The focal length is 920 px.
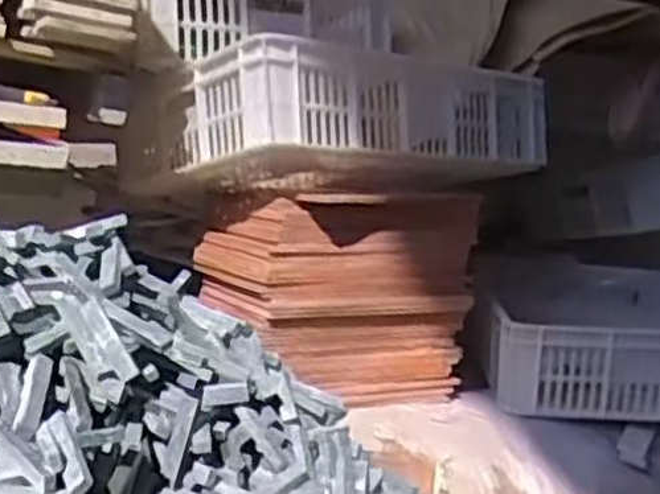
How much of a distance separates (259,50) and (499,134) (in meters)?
0.58

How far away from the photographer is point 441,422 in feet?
4.35

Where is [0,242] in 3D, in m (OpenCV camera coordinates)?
(-0.234, -0.003, 0.649)

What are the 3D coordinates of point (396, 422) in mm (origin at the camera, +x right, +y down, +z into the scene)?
(93, 245, 1285)

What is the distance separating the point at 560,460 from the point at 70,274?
0.90m

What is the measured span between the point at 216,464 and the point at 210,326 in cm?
11.6

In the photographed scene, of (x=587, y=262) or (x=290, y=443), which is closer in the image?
(x=290, y=443)

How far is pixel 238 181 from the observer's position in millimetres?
1307

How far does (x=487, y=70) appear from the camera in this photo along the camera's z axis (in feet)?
5.01

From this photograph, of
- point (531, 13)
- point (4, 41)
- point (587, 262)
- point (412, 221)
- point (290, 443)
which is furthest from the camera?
point (587, 262)

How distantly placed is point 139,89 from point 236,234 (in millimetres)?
259

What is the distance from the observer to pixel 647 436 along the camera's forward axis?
140.7 cm

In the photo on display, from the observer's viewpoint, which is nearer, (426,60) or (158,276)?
(158,276)

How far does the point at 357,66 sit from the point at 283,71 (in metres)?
0.19

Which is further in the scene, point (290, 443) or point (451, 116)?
point (451, 116)

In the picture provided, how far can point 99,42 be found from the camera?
1.03 m

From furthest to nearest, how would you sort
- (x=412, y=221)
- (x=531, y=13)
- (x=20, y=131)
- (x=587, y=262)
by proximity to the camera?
(x=587, y=262) → (x=531, y=13) → (x=412, y=221) → (x=20, y=131)

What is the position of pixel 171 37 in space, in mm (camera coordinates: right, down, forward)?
(-211, -279, 1216)

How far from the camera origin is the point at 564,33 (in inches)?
69.70

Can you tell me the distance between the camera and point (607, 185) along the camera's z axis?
1.93 metres

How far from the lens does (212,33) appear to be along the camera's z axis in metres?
1.26

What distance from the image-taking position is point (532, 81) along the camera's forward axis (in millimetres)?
1649

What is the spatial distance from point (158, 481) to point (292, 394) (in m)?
0.17
